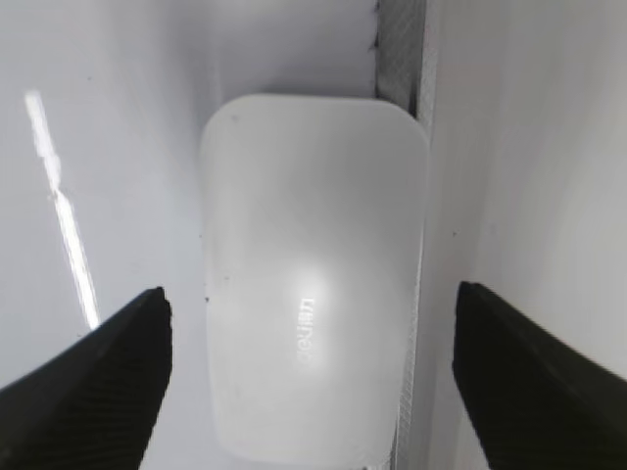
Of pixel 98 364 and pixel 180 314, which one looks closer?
pixel 98 364

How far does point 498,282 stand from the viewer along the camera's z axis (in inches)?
7.37

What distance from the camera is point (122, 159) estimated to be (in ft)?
0.58

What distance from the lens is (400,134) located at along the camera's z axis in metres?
0.14

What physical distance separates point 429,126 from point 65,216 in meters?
0.14

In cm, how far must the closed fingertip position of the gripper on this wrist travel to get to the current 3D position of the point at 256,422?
7.6

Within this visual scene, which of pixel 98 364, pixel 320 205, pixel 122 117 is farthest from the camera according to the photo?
pixel 122 117

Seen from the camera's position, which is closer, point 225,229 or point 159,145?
point 225,229

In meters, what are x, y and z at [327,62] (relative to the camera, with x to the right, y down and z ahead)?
(0.004, -0.050, 0.156)

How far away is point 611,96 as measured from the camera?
6.17 inches

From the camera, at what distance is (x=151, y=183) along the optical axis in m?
0.18

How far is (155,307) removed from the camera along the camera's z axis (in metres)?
0.11

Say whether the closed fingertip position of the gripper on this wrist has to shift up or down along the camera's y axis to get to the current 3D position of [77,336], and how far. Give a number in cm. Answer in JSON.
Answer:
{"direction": "down", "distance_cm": 2.6}

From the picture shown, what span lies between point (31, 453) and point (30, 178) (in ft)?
0.48

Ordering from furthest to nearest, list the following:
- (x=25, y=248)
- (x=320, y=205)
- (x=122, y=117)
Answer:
(x=25, y=248)
(x=122, y=117)
(x=320, y=205)

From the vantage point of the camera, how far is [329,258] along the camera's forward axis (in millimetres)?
151

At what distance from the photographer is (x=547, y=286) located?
186mm

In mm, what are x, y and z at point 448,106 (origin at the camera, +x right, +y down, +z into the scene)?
(44, -37, 162)

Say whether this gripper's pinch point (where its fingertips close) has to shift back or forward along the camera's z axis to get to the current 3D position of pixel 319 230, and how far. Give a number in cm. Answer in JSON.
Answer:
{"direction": "forward", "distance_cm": 2.7}

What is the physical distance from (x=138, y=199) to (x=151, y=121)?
3.1cm

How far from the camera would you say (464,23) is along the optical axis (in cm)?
15.1

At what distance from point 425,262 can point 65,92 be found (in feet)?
0.47

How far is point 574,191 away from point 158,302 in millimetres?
144

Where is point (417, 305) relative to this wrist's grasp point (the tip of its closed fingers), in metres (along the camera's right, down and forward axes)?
(0.042, 0.010, 0.073)

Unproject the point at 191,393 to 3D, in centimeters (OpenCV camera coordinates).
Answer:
(-5.6, 7.9, 21.8)

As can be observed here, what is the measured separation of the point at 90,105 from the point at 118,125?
1.1cm

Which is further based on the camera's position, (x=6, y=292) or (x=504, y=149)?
(x=6, y=292)
